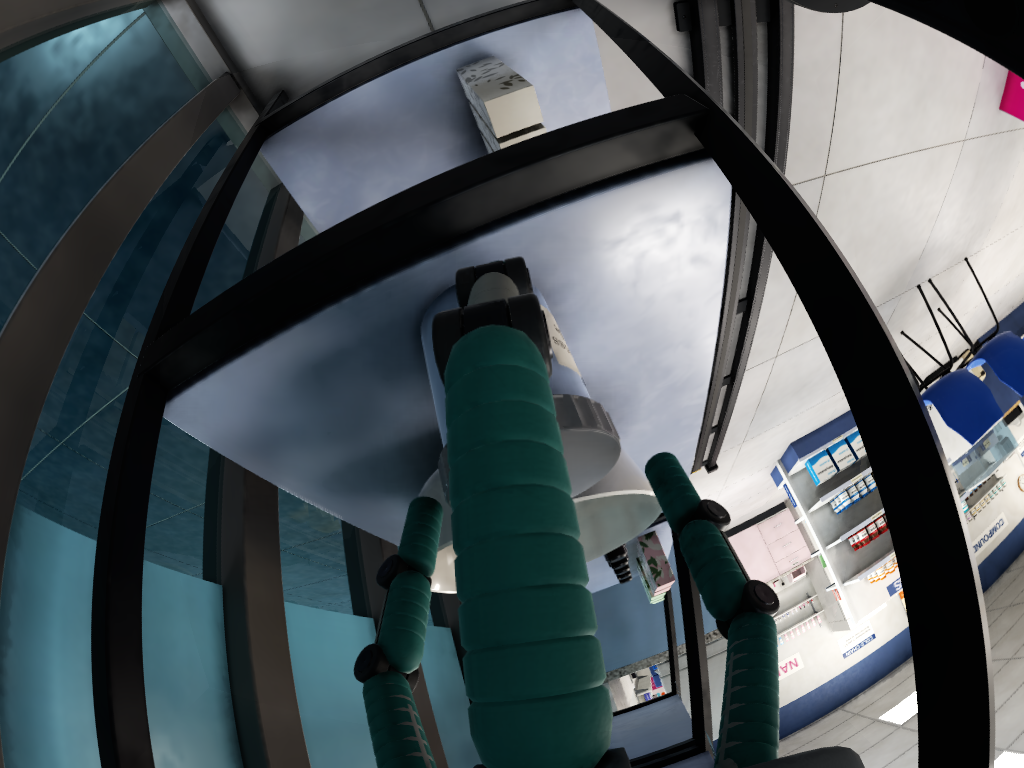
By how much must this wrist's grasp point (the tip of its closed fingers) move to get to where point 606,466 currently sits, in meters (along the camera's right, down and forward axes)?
(0.033, 0.014, 0.015)

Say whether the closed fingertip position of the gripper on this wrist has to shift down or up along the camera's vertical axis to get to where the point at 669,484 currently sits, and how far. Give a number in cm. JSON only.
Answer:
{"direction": "down", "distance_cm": 1.9}

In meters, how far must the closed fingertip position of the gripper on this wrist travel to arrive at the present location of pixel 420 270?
0.09

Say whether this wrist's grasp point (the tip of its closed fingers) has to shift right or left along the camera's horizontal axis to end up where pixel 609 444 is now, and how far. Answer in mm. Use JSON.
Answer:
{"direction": "right", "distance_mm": 30}

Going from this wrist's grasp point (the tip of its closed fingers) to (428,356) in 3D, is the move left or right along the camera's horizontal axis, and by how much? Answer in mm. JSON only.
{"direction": "left", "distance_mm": 47}

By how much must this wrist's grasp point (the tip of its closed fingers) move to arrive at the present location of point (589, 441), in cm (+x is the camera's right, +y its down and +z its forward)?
(2.1, 0.0, -1.0)

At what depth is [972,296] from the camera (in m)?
2.00

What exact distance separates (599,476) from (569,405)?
5.2 centimetres

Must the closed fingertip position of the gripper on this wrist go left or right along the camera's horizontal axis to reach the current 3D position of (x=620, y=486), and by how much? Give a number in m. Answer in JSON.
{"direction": "right", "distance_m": 0.054}

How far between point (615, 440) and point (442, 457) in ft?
0.22

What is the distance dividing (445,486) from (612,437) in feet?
0.22

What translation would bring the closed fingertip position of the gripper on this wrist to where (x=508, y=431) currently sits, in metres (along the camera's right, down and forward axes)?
(-0.008, -0.016, -0.120)

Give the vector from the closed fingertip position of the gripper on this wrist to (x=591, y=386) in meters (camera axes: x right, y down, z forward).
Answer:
(0.048, -0.020, 0.135)

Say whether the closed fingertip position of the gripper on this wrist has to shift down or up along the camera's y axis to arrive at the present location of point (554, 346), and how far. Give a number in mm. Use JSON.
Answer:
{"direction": "up", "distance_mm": 37}

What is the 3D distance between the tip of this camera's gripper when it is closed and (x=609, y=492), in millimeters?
89

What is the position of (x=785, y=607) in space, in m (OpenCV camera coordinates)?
(3.585, 2.929, 4.603)

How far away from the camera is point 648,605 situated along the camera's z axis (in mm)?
1227

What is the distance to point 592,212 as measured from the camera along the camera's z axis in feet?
0.64

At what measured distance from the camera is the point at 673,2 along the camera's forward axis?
21.71 inches

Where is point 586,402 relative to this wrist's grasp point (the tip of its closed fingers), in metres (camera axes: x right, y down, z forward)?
(0.020, -0.015, -0.008)
